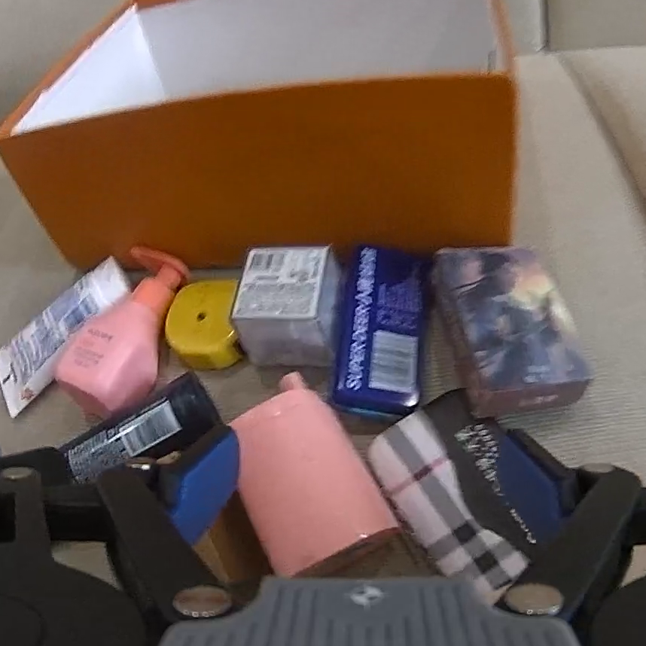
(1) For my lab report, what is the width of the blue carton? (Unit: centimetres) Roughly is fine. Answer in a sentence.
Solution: The blue carton has a width of 4 cm.
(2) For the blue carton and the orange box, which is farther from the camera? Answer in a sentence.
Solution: Out of the blue carton and the orange box, the one further from the camera is the blue carton.
